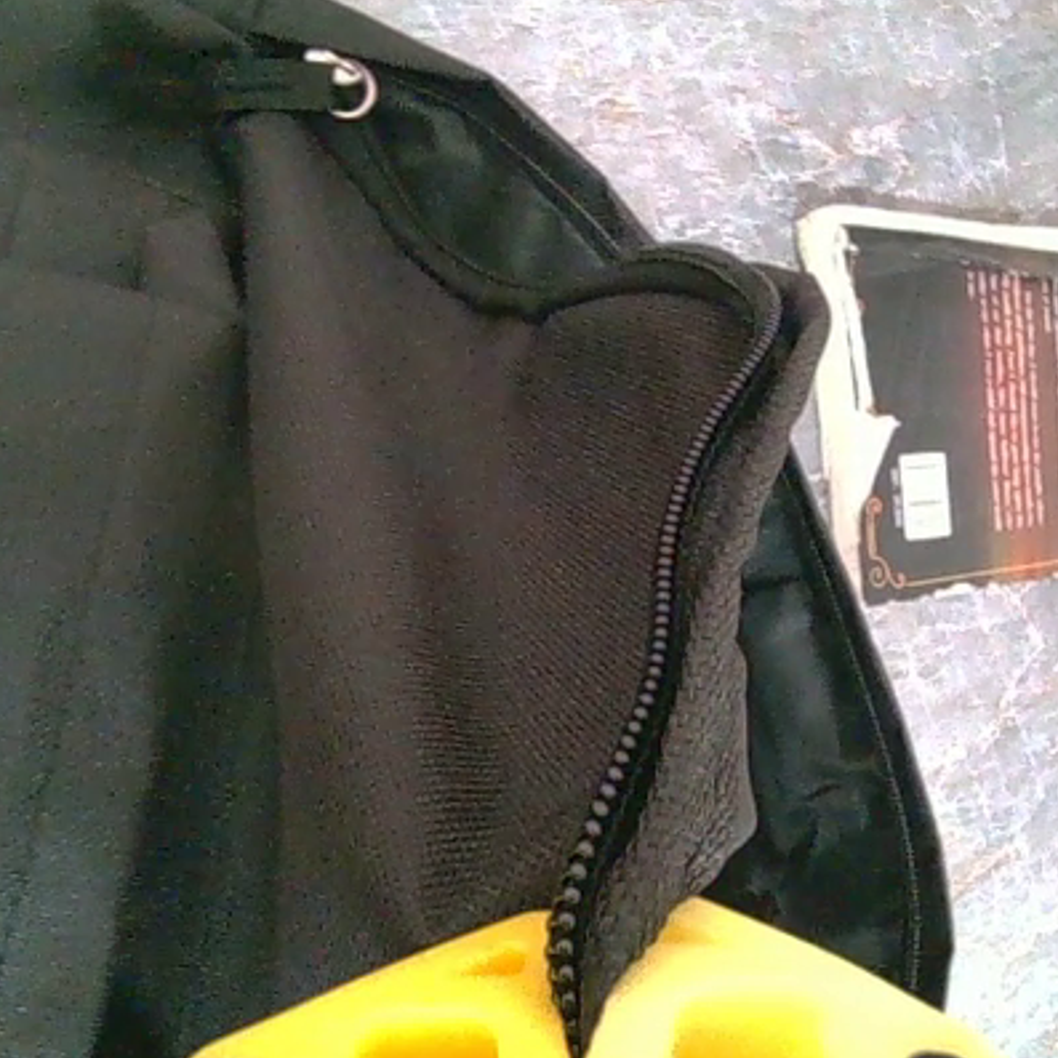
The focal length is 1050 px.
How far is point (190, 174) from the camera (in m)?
0.251
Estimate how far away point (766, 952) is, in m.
0.077
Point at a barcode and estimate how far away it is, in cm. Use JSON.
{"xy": [923, 475], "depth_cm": 39.0}
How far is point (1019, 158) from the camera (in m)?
0.448
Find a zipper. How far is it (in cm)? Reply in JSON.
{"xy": [568, 915], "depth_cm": 7.9}
